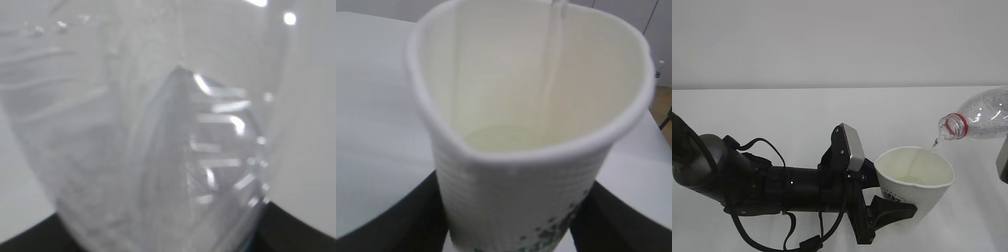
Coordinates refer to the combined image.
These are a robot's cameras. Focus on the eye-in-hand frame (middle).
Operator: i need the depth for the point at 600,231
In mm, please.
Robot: 83 mm.
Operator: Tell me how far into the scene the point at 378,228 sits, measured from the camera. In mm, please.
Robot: 72 mm.
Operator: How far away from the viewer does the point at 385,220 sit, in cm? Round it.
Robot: 8 cm.
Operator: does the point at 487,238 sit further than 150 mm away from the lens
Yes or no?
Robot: No.
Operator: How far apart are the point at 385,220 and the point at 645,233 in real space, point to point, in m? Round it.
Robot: 0.07 m.
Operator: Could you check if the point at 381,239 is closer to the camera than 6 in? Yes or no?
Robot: Yes.
